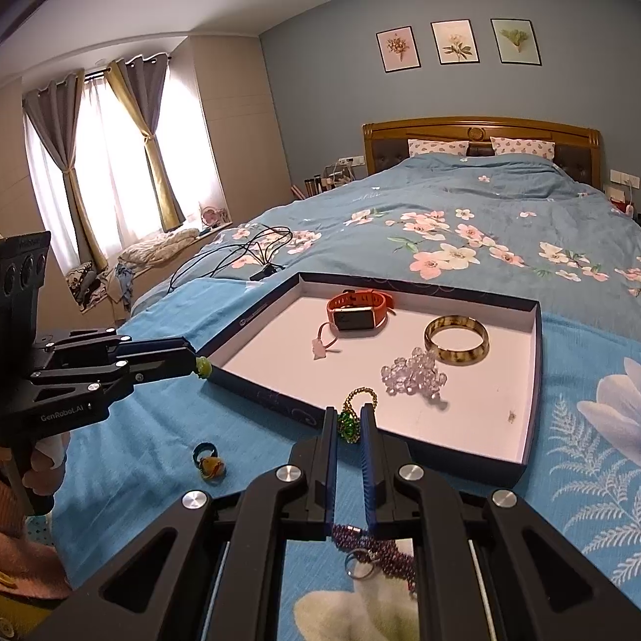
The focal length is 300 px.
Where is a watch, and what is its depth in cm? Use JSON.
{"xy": [354, 310], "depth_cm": 30.4}
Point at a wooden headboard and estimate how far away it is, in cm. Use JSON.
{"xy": [395, 136], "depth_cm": 190.4}
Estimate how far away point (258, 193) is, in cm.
248.3
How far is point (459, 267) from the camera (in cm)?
52.3
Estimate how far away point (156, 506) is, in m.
0.178
